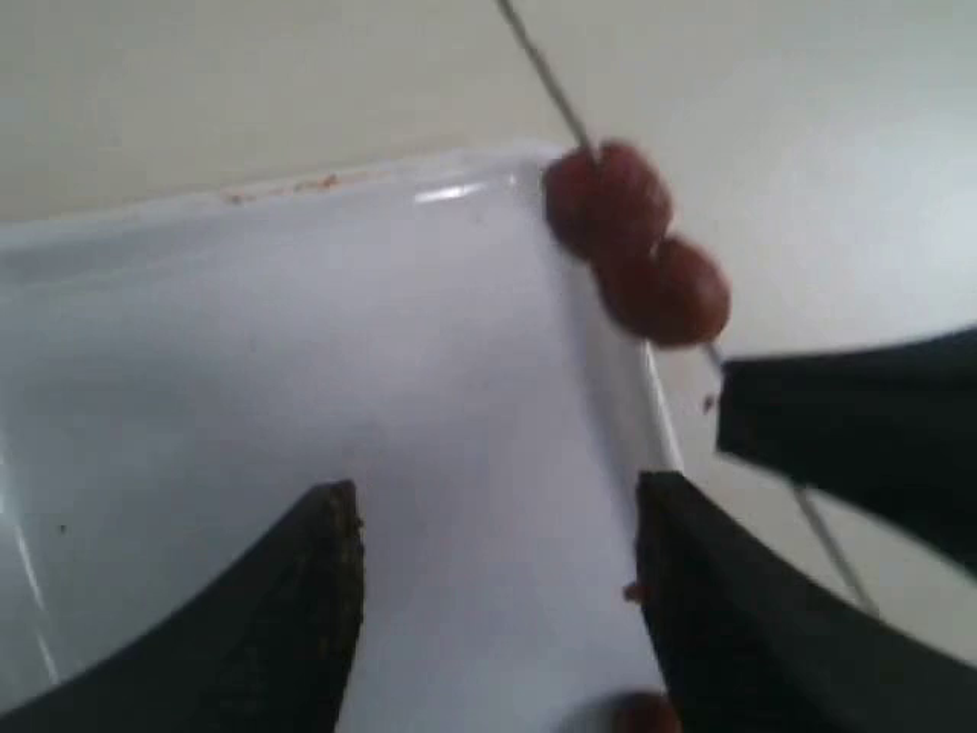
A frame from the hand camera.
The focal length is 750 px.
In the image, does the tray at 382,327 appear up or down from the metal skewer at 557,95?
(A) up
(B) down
(B)
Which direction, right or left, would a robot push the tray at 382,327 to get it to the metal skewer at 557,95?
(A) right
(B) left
(A)
